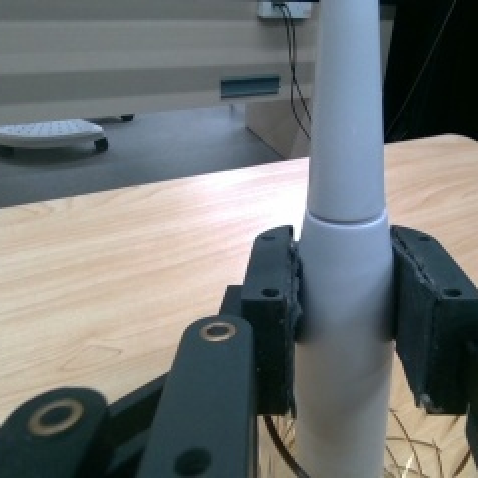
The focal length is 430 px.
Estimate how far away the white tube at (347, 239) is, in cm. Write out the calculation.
Actual span ≈ 1.9 cm
Endpoints: (301, 239), (389, 239)
Apparent span = 389 - 301 = 88 px
Depth = focal length × actual span / apparent span = 430 × 1.9 / 88 = 9.3 cm
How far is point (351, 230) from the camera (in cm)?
8.9
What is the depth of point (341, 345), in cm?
9.3
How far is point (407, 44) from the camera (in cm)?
129.7
